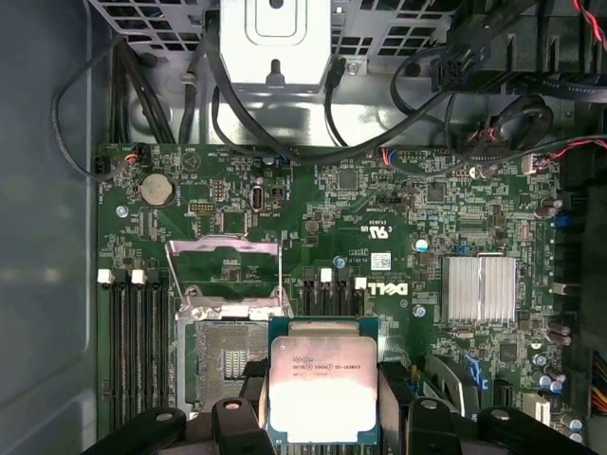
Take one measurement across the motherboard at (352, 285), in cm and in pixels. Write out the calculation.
Real size ≈ 30.1 cm
Edge pixels: (99, 291), (551, 282)
Size in pixels = √((551 - 99)² + (291 - 282)²) = 452 px
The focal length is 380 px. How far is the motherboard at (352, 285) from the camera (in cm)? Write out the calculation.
Distance = focal length · real size / size in pixels = 380 · 30.1 / 452 = 25.3 cm
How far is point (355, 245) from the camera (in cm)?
24.9
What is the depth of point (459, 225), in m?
0.250
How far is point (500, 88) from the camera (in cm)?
19.7
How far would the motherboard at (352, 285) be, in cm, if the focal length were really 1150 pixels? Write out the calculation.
Distance = focal length · real size / size in pixels = 1150 · 30.1 / 452 = 76.6 cm
